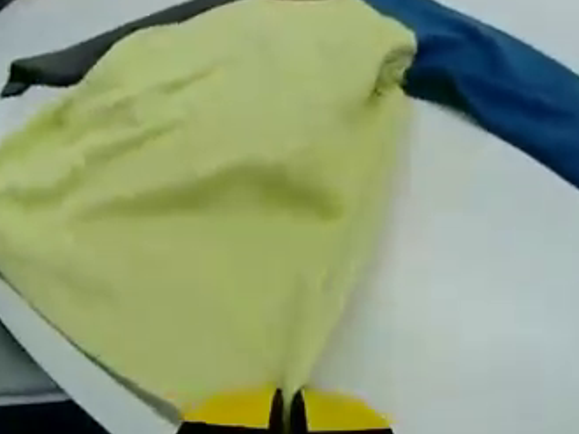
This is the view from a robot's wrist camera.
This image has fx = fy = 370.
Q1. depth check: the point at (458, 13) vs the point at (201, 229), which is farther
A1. point at (458, 13)

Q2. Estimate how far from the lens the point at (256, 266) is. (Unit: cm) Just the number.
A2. 17.2

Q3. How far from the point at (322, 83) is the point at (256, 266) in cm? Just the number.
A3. 13.3

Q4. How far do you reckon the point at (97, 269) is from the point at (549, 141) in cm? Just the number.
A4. 28.1

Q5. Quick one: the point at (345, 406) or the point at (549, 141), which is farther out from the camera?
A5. point at (549, 141)

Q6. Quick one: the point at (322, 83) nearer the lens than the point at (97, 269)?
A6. no

